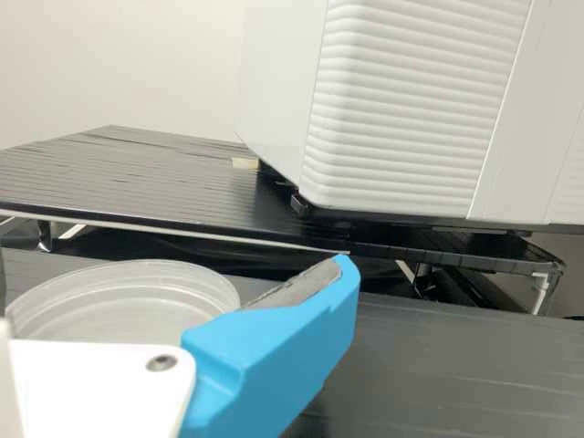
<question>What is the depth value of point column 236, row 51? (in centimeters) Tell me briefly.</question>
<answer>Somewhere near 84.9 centimeters.</answer>
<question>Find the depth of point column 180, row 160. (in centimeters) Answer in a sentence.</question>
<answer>Its depth is about 60.6 centimeters.</answer>
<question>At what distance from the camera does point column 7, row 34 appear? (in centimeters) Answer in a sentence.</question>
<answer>I'd estimate 81.3 centimeters.</answer>
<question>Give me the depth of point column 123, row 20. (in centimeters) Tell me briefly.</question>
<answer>About 81.9 centimeters from the camera.</answer>
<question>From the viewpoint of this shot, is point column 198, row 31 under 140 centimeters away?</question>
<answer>yes</answer>
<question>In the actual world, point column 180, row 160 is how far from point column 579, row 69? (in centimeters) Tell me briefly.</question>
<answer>Just about 48.5 centimeters.</answer>
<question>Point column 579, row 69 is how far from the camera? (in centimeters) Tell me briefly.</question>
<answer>Somewhere near 29.0 centimeters.</answer>
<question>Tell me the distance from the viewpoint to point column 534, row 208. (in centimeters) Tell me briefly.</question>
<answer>Around 32.9 centimeters.</answer>
